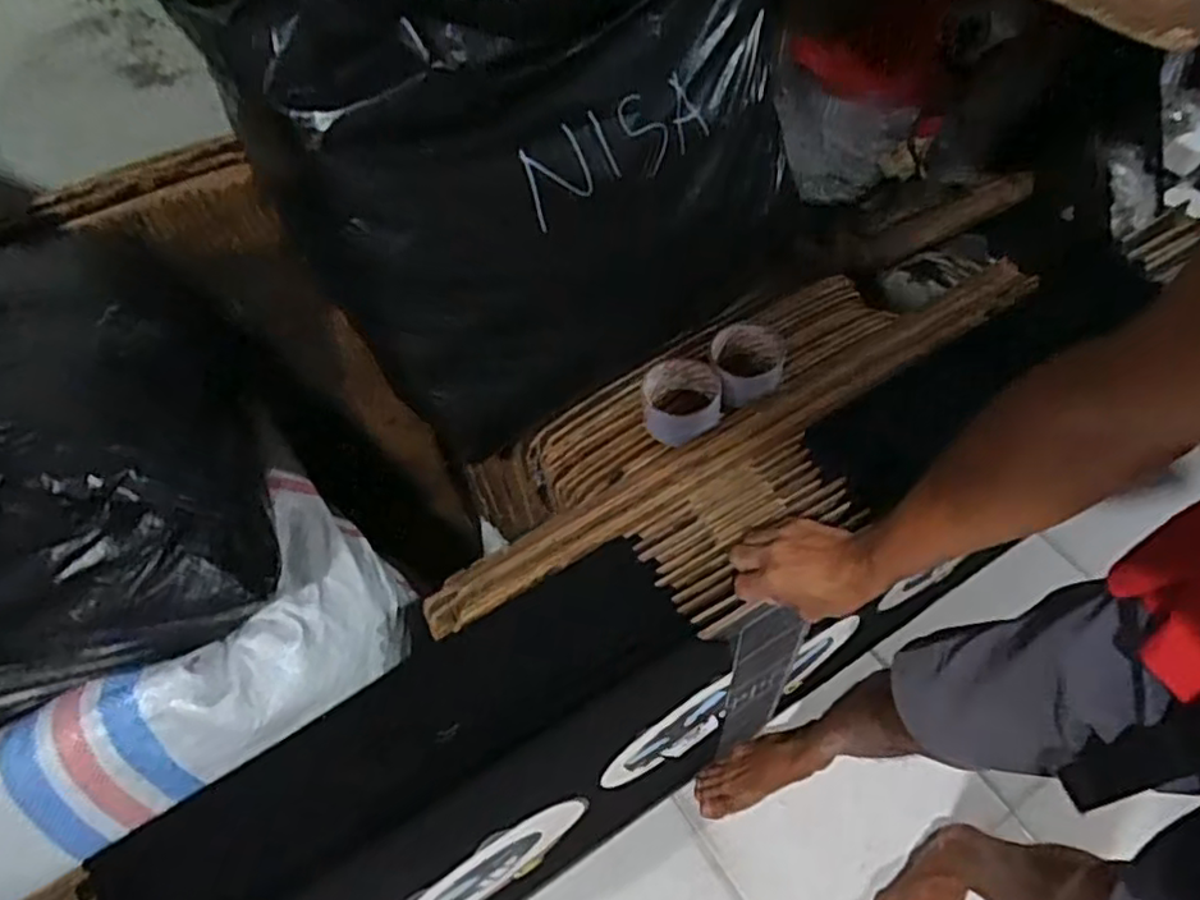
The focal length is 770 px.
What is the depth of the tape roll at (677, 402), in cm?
80.2
